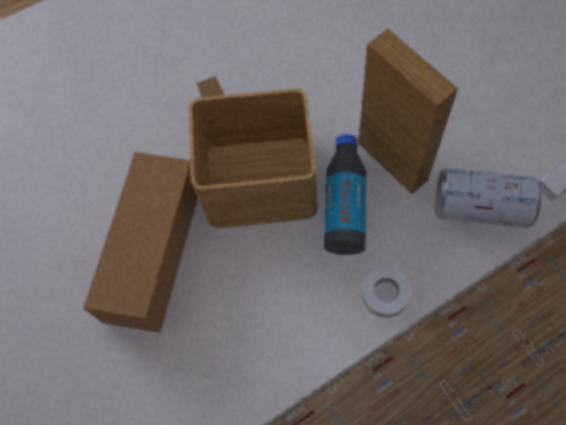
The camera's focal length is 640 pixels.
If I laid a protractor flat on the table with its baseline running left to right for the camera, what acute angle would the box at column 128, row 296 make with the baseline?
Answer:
approximately 79 deg
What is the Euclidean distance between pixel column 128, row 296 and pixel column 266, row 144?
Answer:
approximately 11.0 in
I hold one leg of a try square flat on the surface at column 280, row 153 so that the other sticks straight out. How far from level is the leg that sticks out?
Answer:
approximately 90 deg
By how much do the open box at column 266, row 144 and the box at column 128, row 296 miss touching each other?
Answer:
approximately 0.3 in
